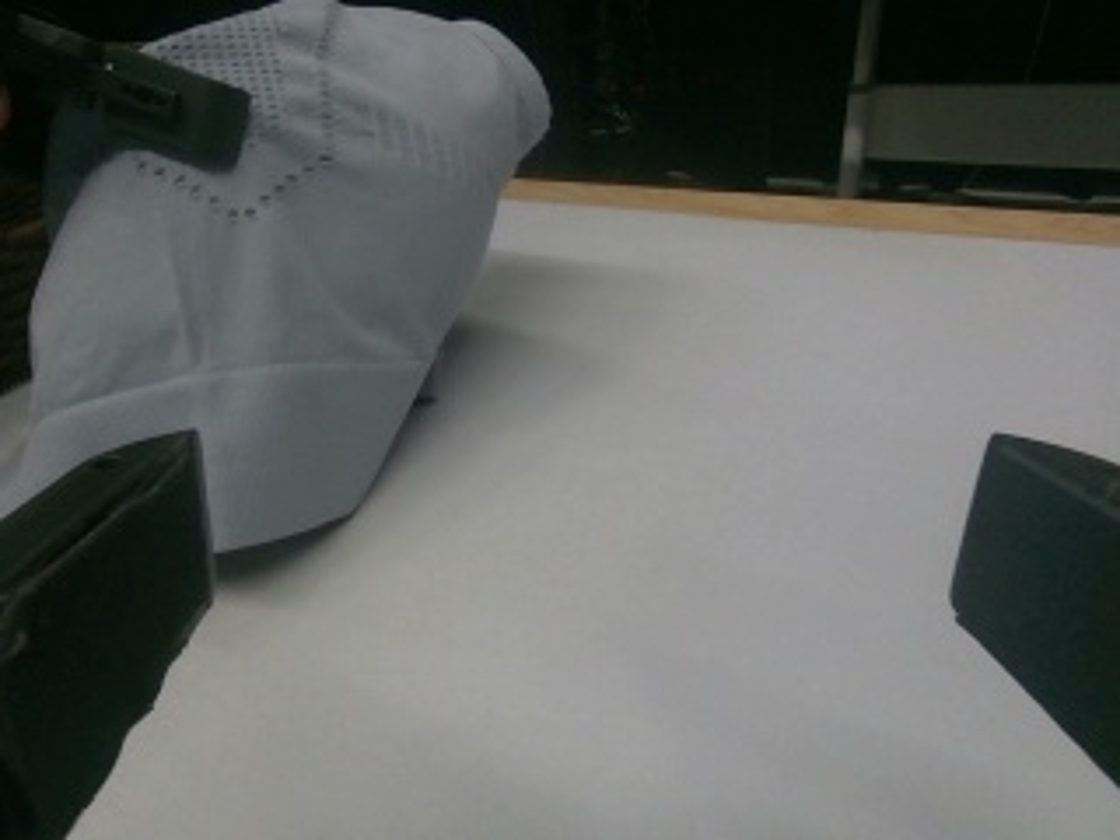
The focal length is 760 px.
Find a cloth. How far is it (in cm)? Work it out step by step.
Position in the image: (253, 288)
Opposite edges: (55, 246), (436, 352)
Size in pixels = √((436 - 55)² + (352 - 246)²) = 395 px
True size ≈ 13.1 cm
Distance = focal length × true size / size in pixels = 760 × 13.1 / 395 = 25.2 cm
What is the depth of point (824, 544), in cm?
23.3
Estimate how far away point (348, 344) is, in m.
0.26
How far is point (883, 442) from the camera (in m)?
0.27
